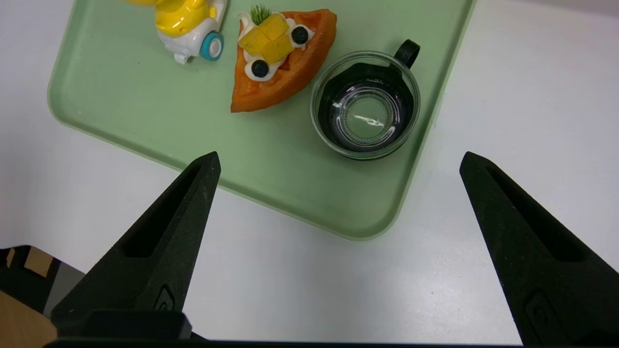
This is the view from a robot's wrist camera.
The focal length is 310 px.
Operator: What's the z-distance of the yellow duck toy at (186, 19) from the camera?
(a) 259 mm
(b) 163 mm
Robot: a
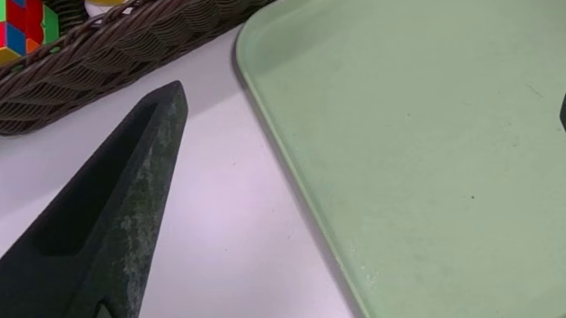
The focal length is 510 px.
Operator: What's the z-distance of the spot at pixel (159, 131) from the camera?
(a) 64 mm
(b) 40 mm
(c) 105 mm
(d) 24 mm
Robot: c
